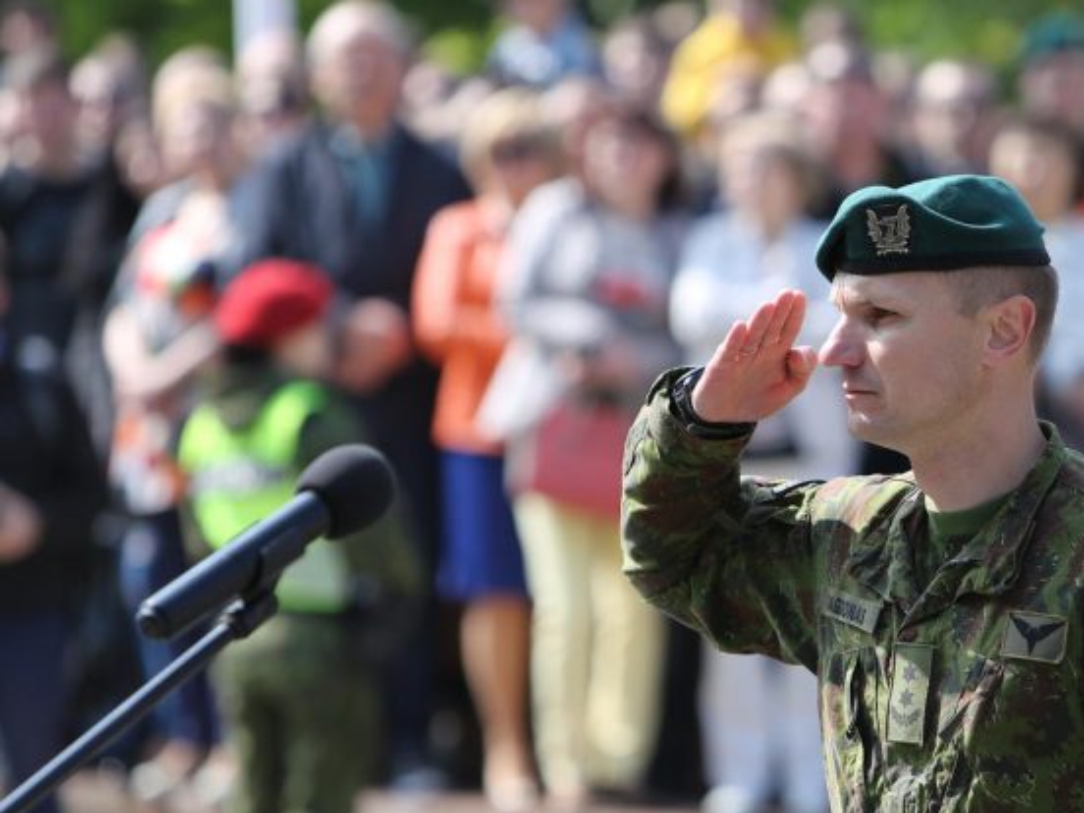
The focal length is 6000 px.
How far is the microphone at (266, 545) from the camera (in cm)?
814.8
